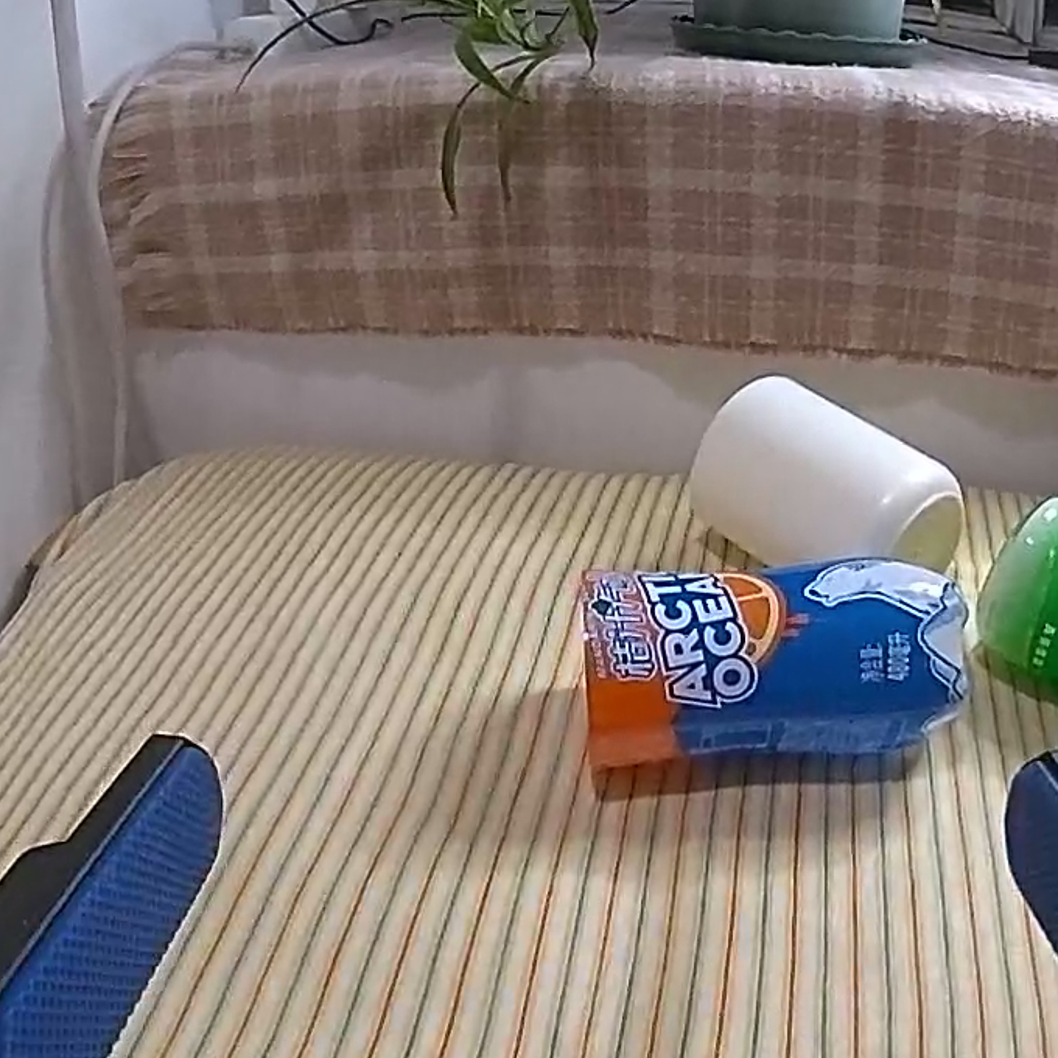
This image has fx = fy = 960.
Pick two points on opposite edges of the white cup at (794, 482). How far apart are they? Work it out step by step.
Physical span ~ 11.4 cm
Opposite edges: (704, 432), (951, 570)
Apparent span = sqrt((951 - 704)**2 + (570 - 432)**2) = 283 px
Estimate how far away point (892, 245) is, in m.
0.423
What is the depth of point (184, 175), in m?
0.441
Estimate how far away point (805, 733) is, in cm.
28.4
